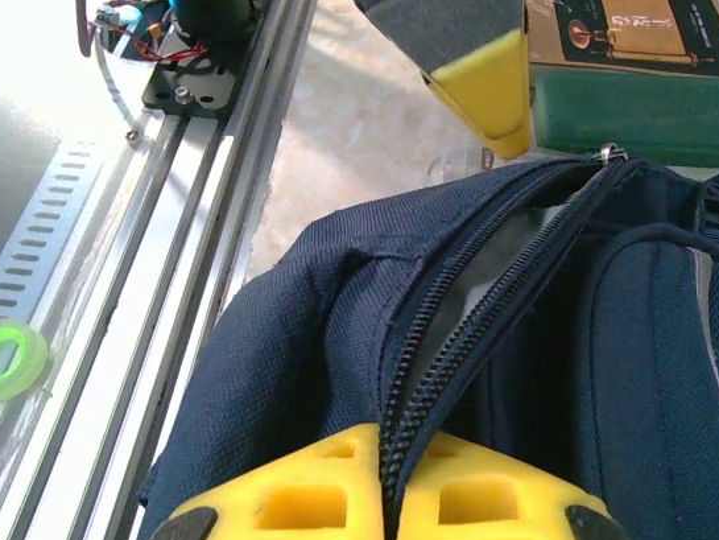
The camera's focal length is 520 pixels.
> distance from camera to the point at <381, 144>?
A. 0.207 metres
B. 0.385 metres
B. 0.385 metres
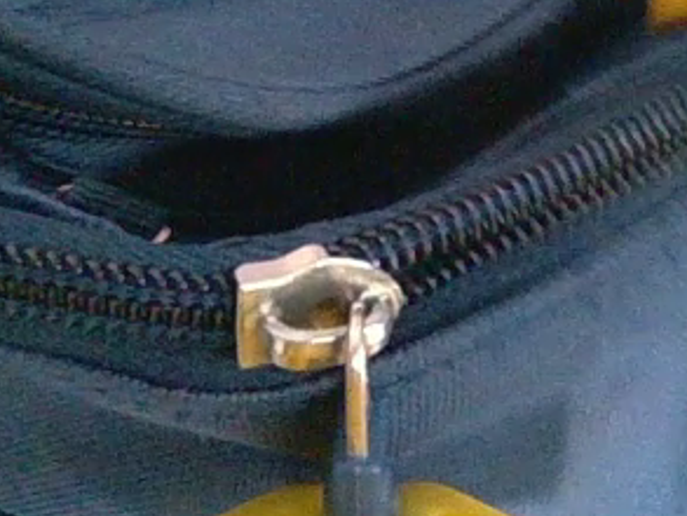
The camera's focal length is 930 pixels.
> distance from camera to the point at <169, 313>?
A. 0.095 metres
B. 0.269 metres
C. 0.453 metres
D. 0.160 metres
A. 0.095 metres
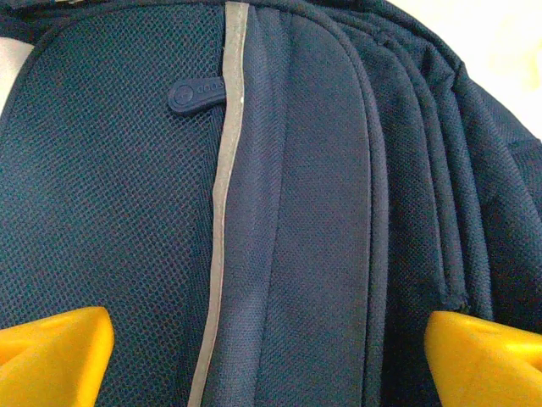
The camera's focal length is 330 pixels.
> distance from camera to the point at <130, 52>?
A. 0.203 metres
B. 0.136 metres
B. 0.136 metres
